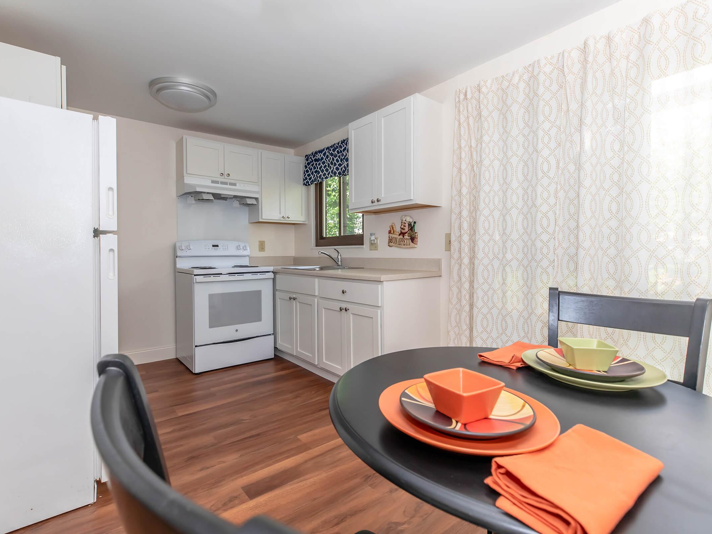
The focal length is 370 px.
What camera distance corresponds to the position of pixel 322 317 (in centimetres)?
305

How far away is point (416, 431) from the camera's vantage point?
1.96 feet

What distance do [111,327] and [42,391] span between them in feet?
1.08

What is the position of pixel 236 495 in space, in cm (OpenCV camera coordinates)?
(-52, 99, 160)

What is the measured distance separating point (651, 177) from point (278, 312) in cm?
296

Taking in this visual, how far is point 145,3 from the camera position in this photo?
6.05 ft

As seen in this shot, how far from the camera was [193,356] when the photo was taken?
3.18m

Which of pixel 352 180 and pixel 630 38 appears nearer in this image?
pixel 630 38

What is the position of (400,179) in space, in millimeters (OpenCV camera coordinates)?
(320, -634, 2702)

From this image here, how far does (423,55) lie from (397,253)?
1.47 m

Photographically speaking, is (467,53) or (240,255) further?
(240,255)

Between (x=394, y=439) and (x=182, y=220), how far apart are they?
12.1 feet

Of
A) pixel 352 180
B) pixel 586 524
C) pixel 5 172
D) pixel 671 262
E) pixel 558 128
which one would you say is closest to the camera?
pixel 586 524

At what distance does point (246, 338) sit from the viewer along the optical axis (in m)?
3.47

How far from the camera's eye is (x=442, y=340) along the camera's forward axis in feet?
9.32

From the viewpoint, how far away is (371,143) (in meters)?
2.94

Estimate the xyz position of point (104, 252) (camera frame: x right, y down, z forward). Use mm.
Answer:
(-1103, -63, 1604)

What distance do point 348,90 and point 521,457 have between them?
9.45 feet

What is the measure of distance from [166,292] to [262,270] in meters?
1.00

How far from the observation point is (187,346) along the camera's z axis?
3326 millimetres

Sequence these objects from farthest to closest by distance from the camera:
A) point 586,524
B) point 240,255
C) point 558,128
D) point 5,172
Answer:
point 240,255, point 558,128, point 5,172, point 586,524

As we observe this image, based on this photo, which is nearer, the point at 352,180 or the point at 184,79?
the point at 184,79

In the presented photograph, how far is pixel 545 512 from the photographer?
1.46 feet
